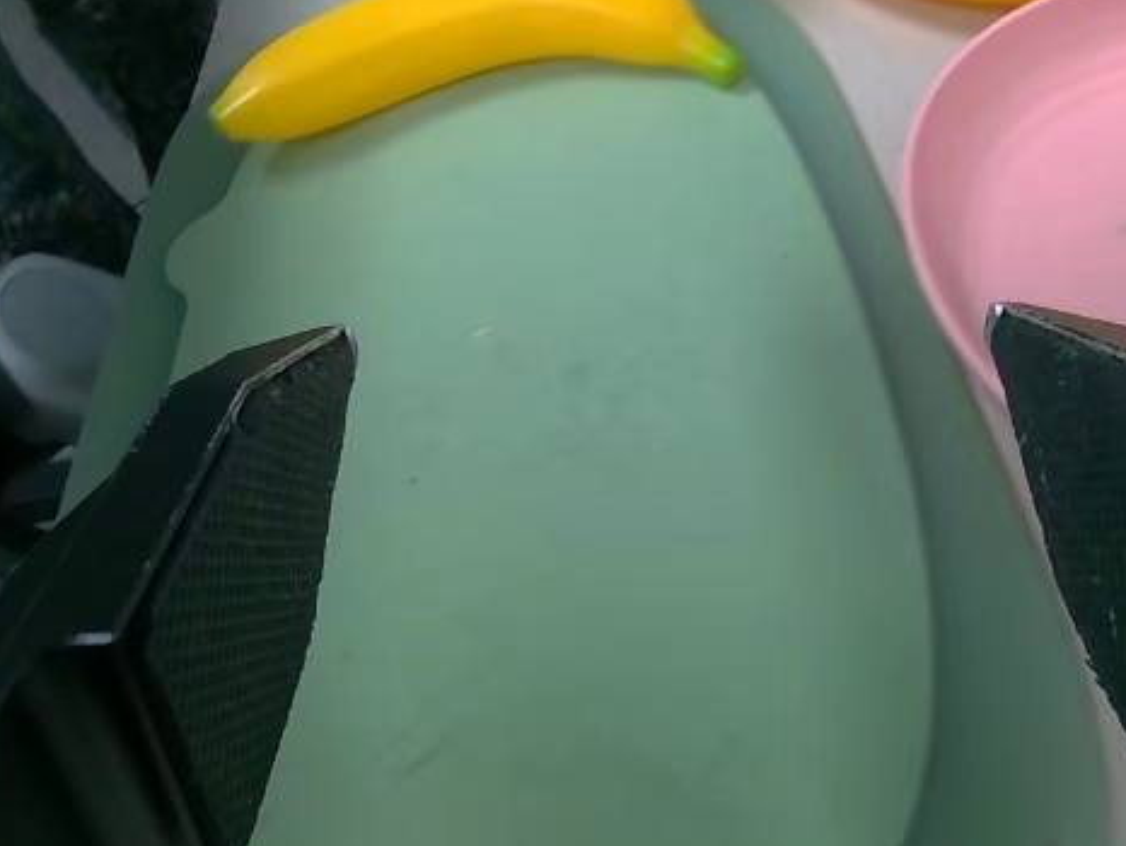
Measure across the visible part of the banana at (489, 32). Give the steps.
Real size: about 13.6 cm
Endpoints: (251, 62), (692, 8)
Size in the image = sqrt((692 - 251)^2 + (62 - 8)^2) = 444 px
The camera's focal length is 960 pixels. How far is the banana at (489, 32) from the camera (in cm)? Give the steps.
Distance from the camera = focal length * real size / size in the image = 960 * 13.6 / 444 = 29.4 cm
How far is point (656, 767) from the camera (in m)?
0.173
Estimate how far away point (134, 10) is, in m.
0.849
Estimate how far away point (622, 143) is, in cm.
28.2
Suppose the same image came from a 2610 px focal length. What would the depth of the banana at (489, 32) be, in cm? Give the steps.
Distance from the camera = focal length * real size / size in the image = 2610 * 13.6 / 444 = 79.9 cm
